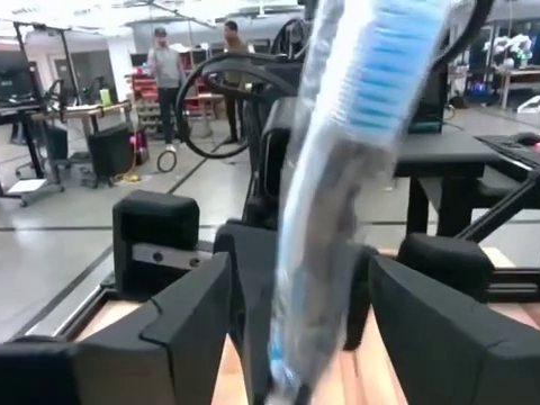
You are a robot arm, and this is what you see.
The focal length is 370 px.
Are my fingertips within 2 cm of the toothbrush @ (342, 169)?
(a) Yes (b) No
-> (b) No
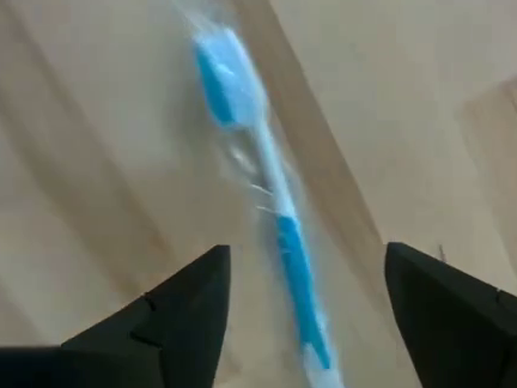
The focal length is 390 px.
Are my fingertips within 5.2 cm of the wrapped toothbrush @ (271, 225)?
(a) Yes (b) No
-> (a) Yes
